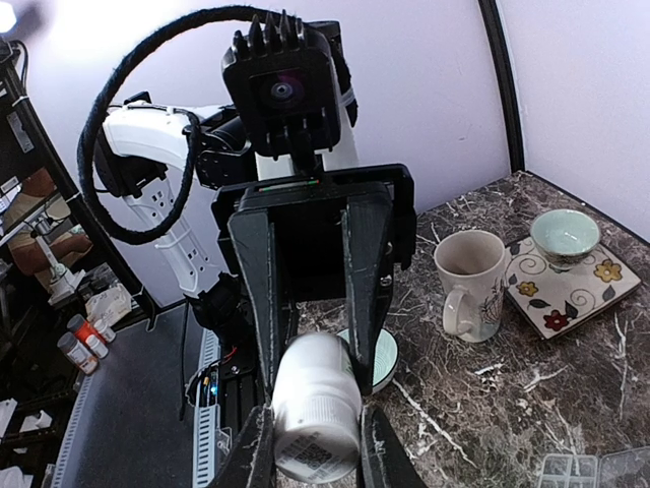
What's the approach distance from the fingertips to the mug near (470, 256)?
12.8 inches

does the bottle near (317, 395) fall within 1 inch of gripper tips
yes

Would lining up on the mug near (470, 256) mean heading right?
yes

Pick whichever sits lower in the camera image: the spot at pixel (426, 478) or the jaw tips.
the spot at pixel (426, 478)

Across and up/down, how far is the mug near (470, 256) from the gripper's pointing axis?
8.1 inches right, 4.5 inches down

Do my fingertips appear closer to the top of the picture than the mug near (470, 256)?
no

